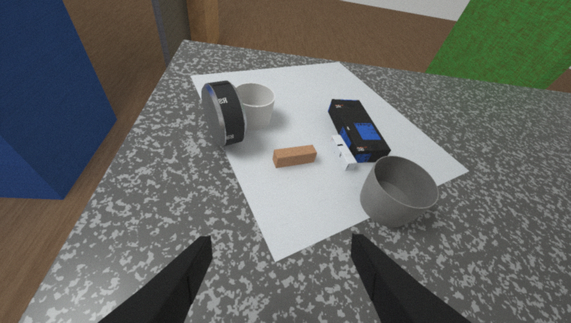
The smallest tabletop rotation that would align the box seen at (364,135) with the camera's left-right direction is 80°.
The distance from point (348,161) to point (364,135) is 0.059 metres.
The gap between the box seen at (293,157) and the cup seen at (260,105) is 0.064 metres.
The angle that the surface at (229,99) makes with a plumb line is 61°.
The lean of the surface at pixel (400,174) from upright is 4°.
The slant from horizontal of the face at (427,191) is 88°.
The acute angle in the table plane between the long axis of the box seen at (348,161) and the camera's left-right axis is 74°.
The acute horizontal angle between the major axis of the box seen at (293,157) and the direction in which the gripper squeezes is 18°.
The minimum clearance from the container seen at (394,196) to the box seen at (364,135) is 0.036 metres.
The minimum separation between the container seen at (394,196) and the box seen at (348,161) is 0.028 metres.
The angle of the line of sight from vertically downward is 43°.
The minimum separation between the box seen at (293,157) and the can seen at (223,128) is 0.043 metres.
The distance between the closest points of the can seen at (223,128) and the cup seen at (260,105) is 0.008 metres.
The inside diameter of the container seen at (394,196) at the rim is 0.075 metres.
